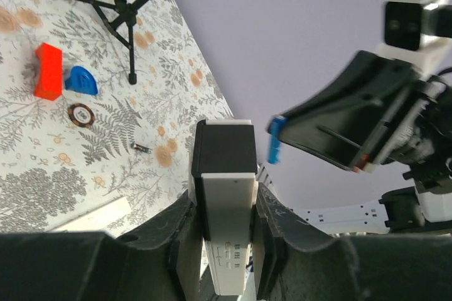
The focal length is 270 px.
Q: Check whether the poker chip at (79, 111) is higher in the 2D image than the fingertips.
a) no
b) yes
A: b) yes
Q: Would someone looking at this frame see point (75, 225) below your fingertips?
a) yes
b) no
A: a) yes
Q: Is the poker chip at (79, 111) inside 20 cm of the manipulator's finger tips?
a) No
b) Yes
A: a) No
